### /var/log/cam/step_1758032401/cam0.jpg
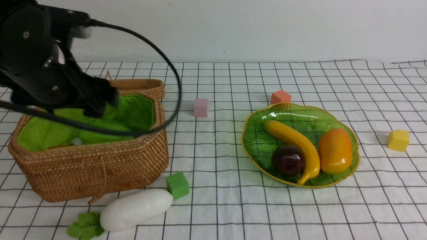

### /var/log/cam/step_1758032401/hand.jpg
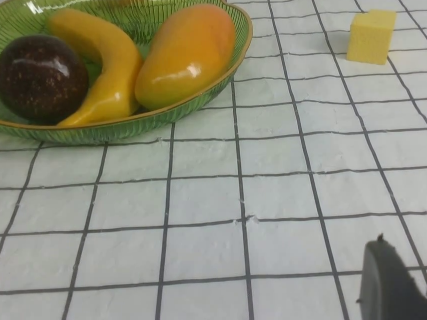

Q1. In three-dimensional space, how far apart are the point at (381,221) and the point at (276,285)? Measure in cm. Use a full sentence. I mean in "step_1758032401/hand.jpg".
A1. Taking depth into account, the point at (381,221) and the point at (276,285) are 7.8cm apart.

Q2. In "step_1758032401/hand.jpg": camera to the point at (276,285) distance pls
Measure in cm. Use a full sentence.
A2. The point at (276,285) lies at roughly 24.3cm from the camera.

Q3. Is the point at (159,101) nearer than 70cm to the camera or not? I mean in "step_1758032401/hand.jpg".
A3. Yes.

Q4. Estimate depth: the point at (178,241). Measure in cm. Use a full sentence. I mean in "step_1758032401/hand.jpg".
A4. The point at (178,241) lies at roughly 27.0cm from the camera.

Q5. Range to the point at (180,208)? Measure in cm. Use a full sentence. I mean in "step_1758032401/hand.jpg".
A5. The point at (180,208) lies at roughly 28.8cm from the camera.

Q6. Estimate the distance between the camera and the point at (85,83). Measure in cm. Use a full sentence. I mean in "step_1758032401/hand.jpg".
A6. From the lens, the point at (85,83) is about 34.4cm away.

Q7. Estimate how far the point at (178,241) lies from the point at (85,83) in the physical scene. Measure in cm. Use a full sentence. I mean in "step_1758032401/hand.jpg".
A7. A string stretched from the point at (85,83) to the point at (178,241) would measure 14.9cm.

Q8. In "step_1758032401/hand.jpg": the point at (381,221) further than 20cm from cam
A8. Yes.

